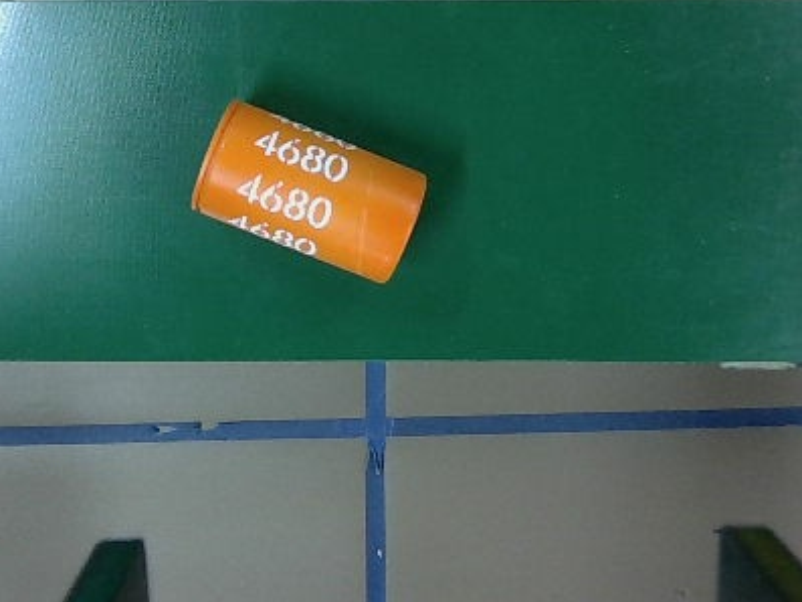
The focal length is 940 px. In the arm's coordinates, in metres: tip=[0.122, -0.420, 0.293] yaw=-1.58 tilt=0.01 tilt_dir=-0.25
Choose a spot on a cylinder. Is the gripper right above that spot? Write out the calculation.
Cylinder: pixel (279, 180)
Going straight down, the gripper lands at: (387, 298)
Error right in the picture ≈ -0.039 m
Error up in the picture ≈ 0.052 m
Picture right, in the arm's axes = (cos(yaw), sin(yaw)) = (cos(-1.58), sin(-1.58)) = (-0.009, -1.000)
Picture up, in the arm's axes = (-sin(yaw), cos(yaw)) = (1.000, -0.009)
Move = error right × picture right + error up × picture up = -0.039 × (-0.009, -1.000) + 0.052 × (1.000, -0.009) = (0.052, 0.039) m
Goal = tip + move = (0.122, -0.420) + (0.052, 0.039) = (0.174, -0.381) m
Length of the move = √(0.052² + 0.039²) = 0.065 m
Lined up (within 0.02 m)? 0.065 ≥ 0.02, so no
